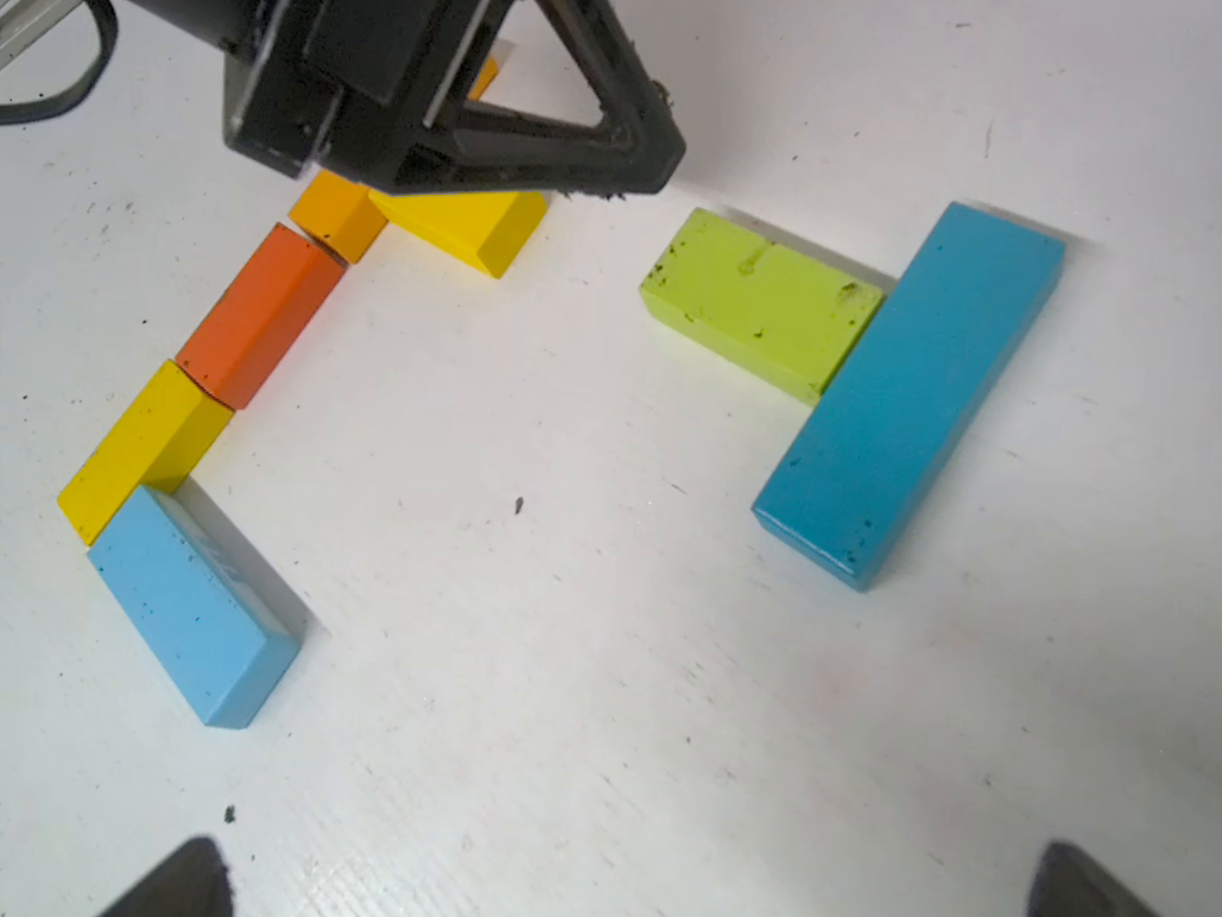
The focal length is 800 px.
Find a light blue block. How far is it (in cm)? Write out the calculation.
Pixel: (900, 402)
Edge pixels: (806, 553), (1010, 223)
Size in the image = √((1010 - 806)² + (553 - 223)²) = 388 px
True size ≈ 9.0 cm
Depth = focal length × true size / size in the image = 800 × 9.0 / 388 = 18.6 cm
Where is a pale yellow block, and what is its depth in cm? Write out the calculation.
Pixel: (156, 442)
Edge pixels: (107, 435), (175, 489)
Size in the image = √((175 - 107)² + (489 - 435)²) = 87 px
True size ≈ 3.2 cm
Depth = focal length × true size / size in the image = 800 × 3.2 / 87 = 29.4 cm
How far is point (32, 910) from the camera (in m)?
0.238
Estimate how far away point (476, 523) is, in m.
0.233
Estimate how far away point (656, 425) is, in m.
0.224
